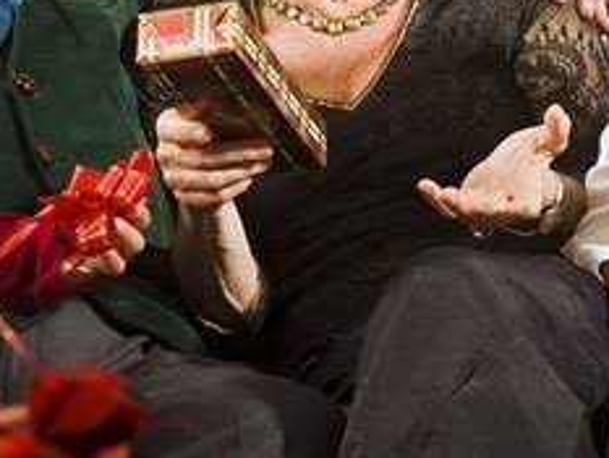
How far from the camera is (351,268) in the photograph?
2125mm

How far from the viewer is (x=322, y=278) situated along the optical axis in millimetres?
2135

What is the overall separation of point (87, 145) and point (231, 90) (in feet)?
1.34

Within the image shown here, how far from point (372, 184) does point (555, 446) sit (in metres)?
0.50

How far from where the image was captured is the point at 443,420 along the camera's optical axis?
5.46 ft

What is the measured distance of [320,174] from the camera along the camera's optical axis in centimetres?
217

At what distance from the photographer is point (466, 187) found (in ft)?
6.59

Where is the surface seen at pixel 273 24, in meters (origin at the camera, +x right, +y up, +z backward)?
(-0.03, 0.20, -2.24)

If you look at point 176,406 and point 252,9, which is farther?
point 252,9

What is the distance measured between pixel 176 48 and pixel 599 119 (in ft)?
2.19

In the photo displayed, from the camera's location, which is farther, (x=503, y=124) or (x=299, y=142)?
(x=503, y=124)

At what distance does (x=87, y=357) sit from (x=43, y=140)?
0.24 metres

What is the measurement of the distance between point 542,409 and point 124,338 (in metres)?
0.47

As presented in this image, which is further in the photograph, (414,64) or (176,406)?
(414,64)

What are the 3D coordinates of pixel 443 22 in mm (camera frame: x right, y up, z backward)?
(135, 202, -2198)

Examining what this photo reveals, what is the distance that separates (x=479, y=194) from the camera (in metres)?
1.98

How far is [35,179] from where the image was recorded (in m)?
2.11

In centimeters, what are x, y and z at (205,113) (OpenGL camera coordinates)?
(-8, 9, -183)

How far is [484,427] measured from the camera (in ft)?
5.48

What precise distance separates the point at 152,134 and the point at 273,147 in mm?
399

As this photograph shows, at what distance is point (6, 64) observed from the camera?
2143 mm
